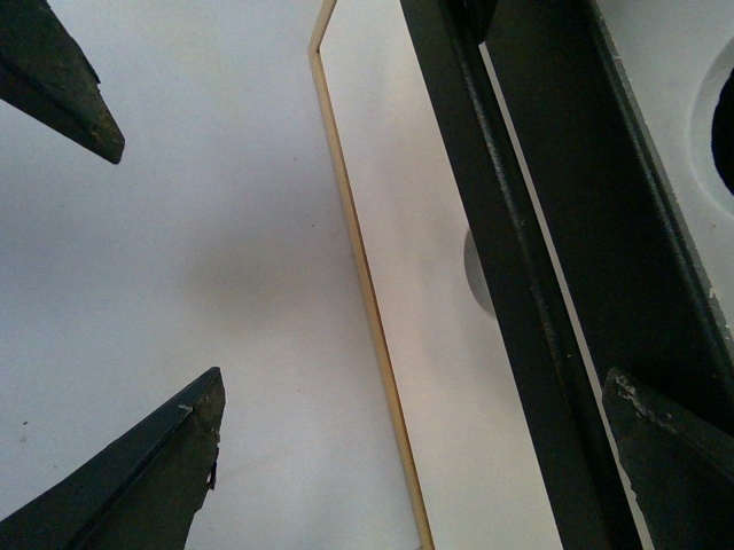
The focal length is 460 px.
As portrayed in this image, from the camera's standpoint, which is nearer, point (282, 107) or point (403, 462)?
point (403, 462)

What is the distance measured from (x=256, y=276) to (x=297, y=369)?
0.051m

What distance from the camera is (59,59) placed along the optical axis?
0.322 ft

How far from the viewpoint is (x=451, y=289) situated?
17.1cm

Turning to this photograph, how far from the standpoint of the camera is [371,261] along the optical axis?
239 millimetres

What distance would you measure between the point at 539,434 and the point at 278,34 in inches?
10.75

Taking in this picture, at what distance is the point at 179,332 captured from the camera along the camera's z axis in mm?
212

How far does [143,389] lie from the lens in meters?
0.201

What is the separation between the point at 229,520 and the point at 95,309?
0.363 feet

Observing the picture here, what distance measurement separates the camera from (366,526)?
0.218m

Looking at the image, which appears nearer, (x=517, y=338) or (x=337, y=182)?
(x=517, y=338)

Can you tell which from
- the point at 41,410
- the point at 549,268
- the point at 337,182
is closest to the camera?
the point at 549,268

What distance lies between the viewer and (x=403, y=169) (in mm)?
192

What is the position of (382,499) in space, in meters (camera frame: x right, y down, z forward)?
(0.007, 0.108, 0.224)

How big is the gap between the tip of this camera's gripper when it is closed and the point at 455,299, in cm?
7.5

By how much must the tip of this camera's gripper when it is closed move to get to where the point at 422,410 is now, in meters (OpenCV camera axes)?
(0.017, 0.037, 0.107)

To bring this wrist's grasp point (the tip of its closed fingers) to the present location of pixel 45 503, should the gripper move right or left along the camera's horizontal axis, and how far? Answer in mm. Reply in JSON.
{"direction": "left", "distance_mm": 53}

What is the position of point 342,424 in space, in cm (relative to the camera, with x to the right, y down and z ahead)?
(-1.3, 7.2, 22.7)

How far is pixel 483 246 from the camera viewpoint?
0.318 ft

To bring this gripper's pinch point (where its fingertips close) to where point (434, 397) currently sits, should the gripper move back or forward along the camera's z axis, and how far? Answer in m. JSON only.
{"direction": "forward", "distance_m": 0.095}

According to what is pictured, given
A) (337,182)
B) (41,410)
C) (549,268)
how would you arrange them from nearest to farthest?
(549,268) < (41,410) < (337,182)

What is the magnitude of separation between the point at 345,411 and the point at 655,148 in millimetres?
180

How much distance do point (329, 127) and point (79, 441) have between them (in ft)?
0.651

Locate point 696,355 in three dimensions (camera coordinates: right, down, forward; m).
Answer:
(0.062, 0.014, 0.085)

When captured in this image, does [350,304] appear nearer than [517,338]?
No

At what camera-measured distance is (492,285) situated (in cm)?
9.6

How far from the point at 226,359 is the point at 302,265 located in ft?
0.202
